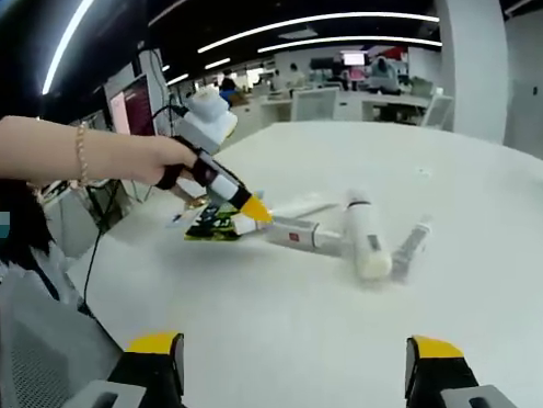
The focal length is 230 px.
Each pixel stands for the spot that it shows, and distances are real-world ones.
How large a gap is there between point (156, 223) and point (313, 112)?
1.744 metres

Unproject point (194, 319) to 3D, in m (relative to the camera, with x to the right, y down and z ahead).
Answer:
(-0.098, 0.140, 0.249)

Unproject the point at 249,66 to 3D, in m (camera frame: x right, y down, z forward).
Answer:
(-0.610, -3.501, 5.095)

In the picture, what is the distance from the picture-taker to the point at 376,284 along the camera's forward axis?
246mm

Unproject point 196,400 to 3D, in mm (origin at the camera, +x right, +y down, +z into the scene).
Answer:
(-79, 188, 156)

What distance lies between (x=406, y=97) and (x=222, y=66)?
4.394 meters

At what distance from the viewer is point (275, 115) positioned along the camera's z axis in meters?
2.714

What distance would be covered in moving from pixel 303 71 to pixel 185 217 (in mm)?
5758

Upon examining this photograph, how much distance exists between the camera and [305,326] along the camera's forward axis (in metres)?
0.219

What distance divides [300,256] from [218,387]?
8.05 inches

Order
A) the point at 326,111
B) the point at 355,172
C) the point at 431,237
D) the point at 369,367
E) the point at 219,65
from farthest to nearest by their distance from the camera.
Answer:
the point at 219,65 → the point at 326,111 → the point at 355,172 → the point at 431,237 → the point at 369,367

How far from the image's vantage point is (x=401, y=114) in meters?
2.967

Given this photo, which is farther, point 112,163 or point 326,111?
point 326,111

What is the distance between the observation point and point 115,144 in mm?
229

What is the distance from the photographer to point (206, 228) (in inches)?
16.51

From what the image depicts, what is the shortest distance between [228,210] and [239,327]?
26.6cm

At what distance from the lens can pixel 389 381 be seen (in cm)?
14.3

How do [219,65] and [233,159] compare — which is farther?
[219,65]

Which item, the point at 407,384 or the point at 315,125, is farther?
the point at 315,125

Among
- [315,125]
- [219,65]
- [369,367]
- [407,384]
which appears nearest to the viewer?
[407,384]

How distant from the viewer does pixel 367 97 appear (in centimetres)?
233.4

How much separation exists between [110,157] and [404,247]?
378 millimetres

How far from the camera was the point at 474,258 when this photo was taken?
23.3 centimetres
